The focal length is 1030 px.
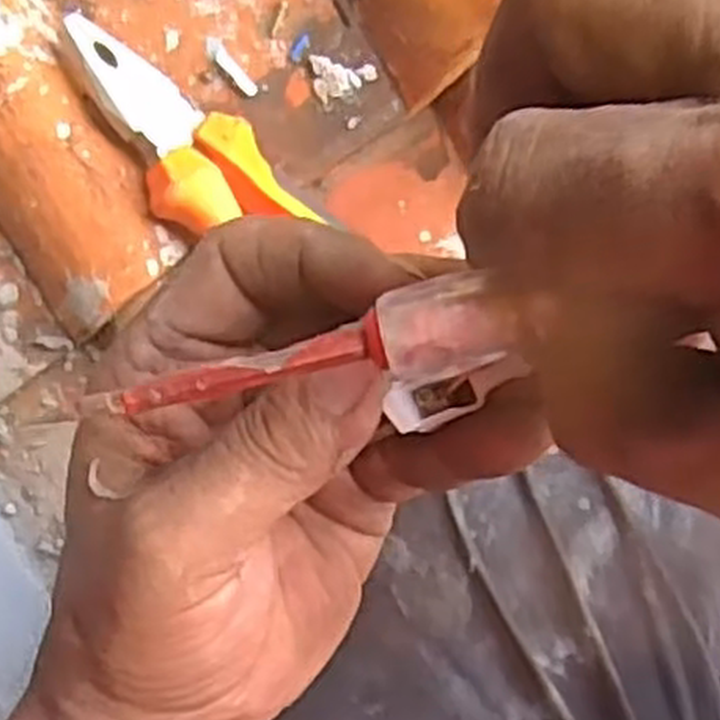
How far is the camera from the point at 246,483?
0.220 metres

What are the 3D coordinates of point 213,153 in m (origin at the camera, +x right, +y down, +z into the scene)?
(-0.061, -0.084, 0.423)

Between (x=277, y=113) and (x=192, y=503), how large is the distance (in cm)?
27.0

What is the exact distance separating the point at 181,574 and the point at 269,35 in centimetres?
29.3

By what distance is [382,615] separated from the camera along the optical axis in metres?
0.338

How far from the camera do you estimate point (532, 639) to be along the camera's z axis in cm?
33.4

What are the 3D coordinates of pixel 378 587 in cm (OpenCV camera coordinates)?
(0.5, 7.5, 34.0)

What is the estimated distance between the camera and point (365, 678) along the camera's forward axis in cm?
33.6

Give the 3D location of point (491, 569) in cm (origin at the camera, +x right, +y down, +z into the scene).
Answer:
(4.2, 6.8, 33.5)

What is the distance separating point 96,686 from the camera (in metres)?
0.239

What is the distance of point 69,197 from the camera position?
1.376ft

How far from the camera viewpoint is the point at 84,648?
23.6cm

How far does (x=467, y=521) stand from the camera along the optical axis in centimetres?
33.8

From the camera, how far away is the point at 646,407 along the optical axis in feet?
0.590

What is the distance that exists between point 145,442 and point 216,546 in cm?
3.9
